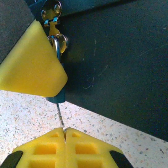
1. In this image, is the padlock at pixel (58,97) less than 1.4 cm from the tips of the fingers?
No
